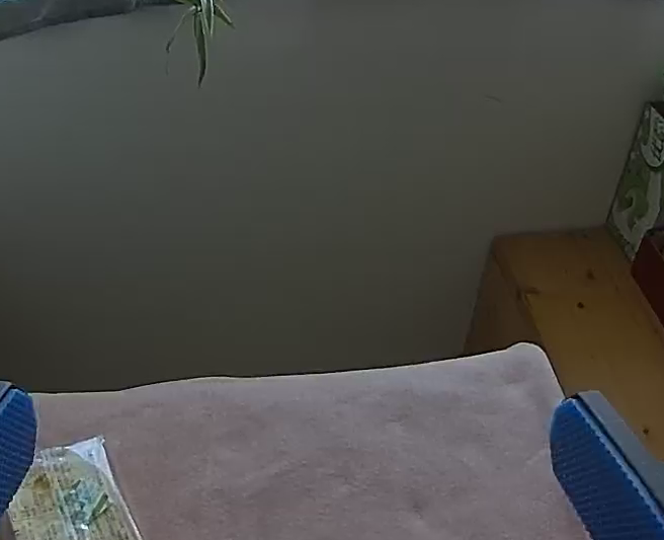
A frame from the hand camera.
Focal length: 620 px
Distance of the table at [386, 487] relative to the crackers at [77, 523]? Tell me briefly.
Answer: I get 205 millimeters.
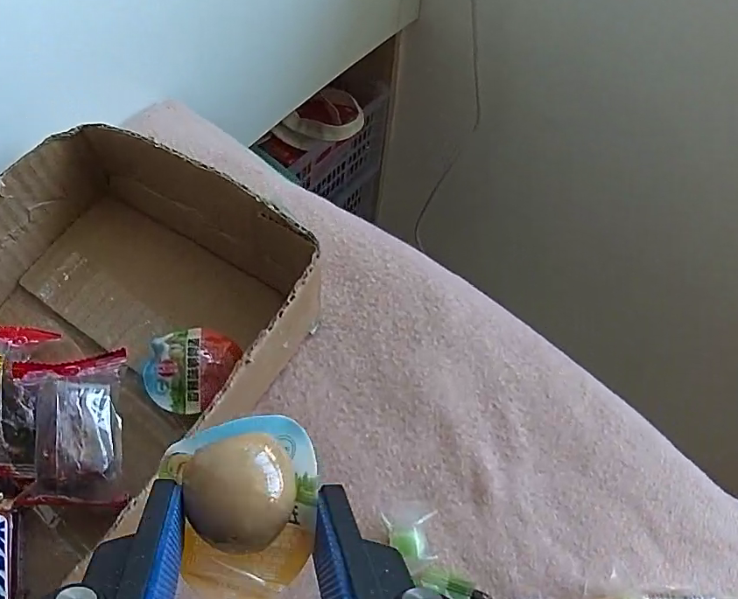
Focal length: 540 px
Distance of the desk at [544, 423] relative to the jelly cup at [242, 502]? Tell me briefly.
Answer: I get 185 millimeters.
